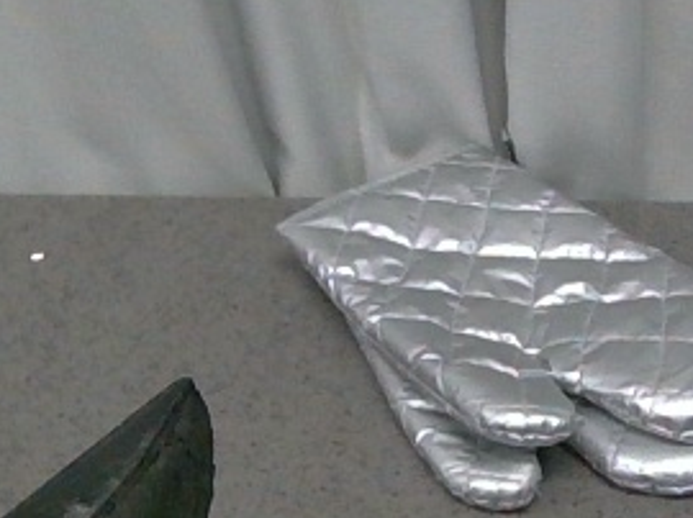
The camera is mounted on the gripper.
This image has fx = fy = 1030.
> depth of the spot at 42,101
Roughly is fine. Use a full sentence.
Along the camera's viewing axis, the spot at 42,101 is 68 cm out.
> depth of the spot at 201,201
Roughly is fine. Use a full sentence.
Along the camera's viewing axis, the spot at 201,201 is 69 cm out.
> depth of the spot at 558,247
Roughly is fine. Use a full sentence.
Along the camera's viewing axis, the spot at 558,247 is 56 cm out.
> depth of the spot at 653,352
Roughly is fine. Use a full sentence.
Along the camera's viewing axis, the spot at 653,352 is 47 cm out.
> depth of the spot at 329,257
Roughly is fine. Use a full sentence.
Along the camera's viewing axis, the spot at 329,257 is 56 cm out.
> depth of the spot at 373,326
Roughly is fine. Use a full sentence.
Along the camera's viewing axis, the spot at 373,326 is 52 cm out.
